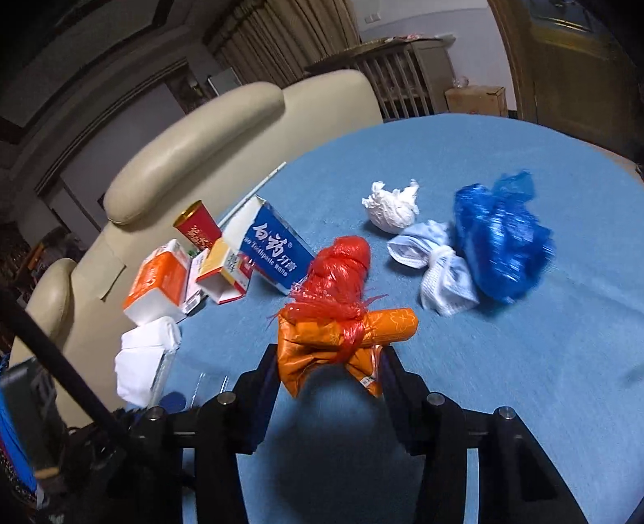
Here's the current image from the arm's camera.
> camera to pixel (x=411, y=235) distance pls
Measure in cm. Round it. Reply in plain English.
Along the camera's viewing axis, pixel (x=411, y=235) is 19 centimeters out.
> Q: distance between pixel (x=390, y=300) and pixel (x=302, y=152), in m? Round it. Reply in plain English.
From pixel (x=390, y=300) to pixel (x=302, y=152) it is 0.57 meters.
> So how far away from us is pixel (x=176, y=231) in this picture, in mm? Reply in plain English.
Seen from the camera, pixel (x=176, y=231) lies at a depth of 516 millimeters.
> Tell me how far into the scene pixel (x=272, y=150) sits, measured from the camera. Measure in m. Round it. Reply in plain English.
From the viewpoint of this photo, pixel (x=272, y=150) is 0.60 meters away.
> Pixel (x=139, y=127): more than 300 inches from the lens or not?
No.
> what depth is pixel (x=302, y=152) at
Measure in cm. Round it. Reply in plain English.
Seen from the camera, pixel (x=302, y=152) lies at a depth of 65 centimeters.
